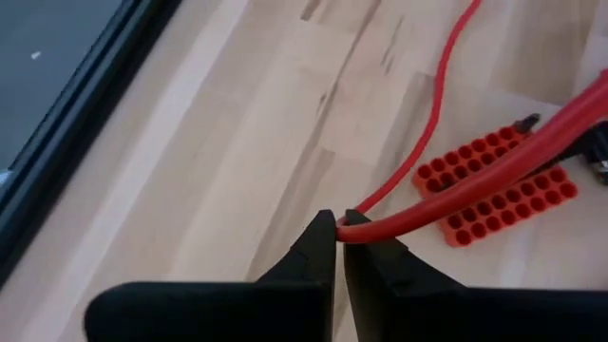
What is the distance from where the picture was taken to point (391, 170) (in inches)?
6.98

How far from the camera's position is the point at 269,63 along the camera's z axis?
0.210 metres

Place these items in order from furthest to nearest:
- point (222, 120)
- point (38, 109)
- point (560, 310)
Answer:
point (38, 109)
point (222, 120)
point (560, 310)

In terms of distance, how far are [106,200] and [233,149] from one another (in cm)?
9.0

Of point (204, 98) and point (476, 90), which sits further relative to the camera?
point (204, 98)

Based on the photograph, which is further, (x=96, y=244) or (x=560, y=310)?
(x=96, y=244)

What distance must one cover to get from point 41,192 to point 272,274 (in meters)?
0.211

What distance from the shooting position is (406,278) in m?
0.060

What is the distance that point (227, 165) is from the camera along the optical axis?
193 millimetres

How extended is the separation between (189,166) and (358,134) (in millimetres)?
109

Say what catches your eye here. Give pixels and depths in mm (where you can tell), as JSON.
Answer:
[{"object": "red-orange perforated block", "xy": [510, 217], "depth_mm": 149}, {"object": "thin red cord", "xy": [456, 195]}]

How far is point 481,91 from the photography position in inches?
7.18

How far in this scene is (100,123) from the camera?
0.213 m

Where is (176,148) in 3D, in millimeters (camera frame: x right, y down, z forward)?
(-86, -17, 202)

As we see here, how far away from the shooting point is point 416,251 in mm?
163

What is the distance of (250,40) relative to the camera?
8.56 inches

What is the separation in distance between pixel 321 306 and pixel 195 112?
7.76 inches

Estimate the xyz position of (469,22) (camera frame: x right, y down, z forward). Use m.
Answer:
(0.105, -0.098, 0.196)
